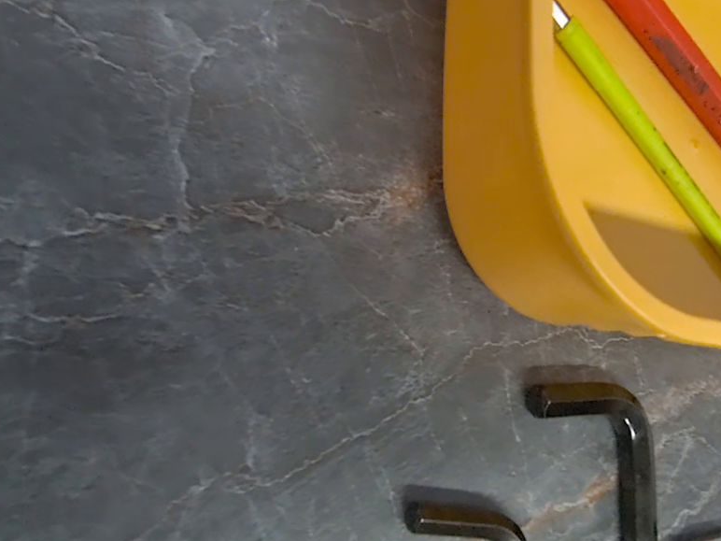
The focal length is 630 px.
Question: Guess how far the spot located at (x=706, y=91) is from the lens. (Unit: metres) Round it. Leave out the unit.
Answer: 0.23

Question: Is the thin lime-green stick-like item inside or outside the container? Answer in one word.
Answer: Inside

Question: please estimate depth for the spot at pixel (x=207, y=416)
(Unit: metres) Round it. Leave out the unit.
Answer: 0.16

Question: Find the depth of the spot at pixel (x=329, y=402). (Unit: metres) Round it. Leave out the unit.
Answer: 0.17

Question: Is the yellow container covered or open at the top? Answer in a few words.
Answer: Open at the top

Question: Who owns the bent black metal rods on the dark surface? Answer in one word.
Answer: Unknown

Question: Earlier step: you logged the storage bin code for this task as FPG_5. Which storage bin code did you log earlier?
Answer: The storage bin code I logged was FPG_5.

